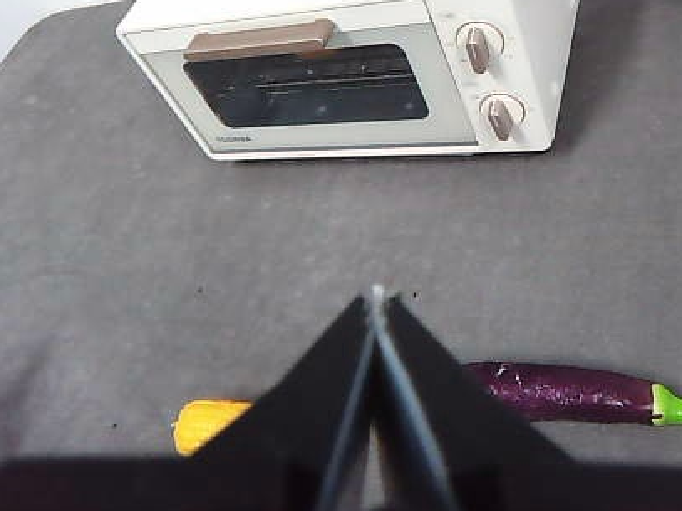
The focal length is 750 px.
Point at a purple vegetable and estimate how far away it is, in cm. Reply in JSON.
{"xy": [570, 392], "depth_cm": 48.9}
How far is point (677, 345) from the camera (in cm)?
52.1
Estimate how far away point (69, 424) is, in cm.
64.9
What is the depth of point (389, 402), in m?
0.11
